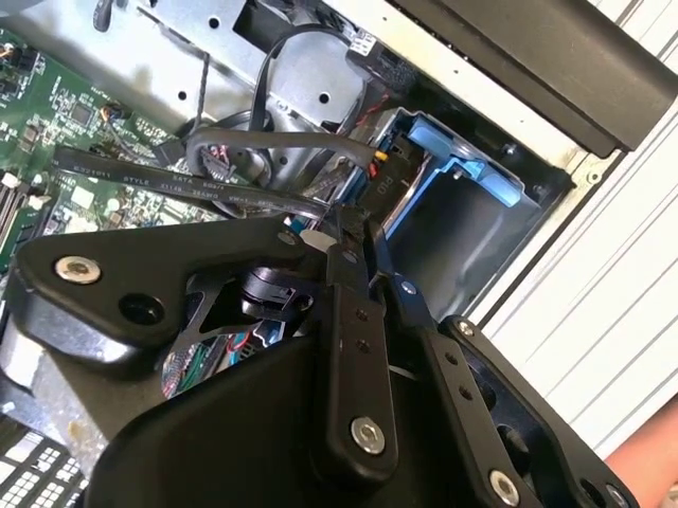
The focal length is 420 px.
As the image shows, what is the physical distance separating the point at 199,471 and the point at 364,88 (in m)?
0.182

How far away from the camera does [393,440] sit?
65 mm

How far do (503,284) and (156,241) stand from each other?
12.6cm

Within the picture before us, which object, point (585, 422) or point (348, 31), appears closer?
point (348, 31)

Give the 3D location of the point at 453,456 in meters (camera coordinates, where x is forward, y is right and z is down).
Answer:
(0.068, 0.019, 0.034)

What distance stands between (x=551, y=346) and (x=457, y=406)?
323 mm

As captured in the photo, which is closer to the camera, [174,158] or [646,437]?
[174,158]

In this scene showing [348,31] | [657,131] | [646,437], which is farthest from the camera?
[646,437]

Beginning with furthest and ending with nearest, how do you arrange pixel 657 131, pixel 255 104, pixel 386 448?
pixel 657 131, pixel 255 104, pixel 386 448

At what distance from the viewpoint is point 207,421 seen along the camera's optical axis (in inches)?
2.44

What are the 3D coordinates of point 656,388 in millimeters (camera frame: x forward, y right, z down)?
(367, 282, 120)

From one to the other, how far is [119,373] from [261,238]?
0.154ft

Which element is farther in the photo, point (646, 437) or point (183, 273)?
point (646, 437)

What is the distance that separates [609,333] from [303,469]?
371 mm

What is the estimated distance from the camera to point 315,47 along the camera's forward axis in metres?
0.197

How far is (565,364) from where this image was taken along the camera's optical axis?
35.8 centimetres

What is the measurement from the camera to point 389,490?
0.207ft

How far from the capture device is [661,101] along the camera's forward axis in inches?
5.41

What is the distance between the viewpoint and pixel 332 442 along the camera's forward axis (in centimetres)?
6.0

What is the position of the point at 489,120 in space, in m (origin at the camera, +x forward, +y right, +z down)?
(0.141, 0.051, -0.045)

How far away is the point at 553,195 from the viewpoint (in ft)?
0.513

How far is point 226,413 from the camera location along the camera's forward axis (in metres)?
0.065

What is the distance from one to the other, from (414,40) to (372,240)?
0.065 m
